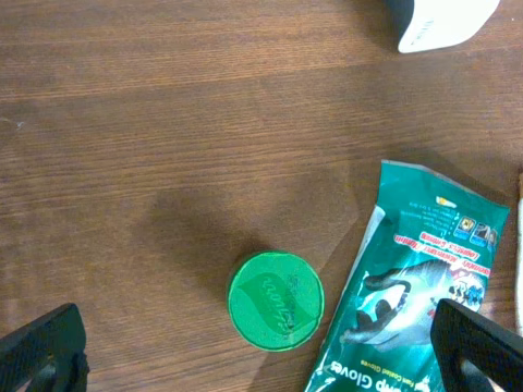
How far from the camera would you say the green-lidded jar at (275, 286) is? 9.6 inches
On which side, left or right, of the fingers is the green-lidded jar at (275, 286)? right
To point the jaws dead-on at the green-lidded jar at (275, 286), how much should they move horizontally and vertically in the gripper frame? 0.4 inches right and 3.6 inches down
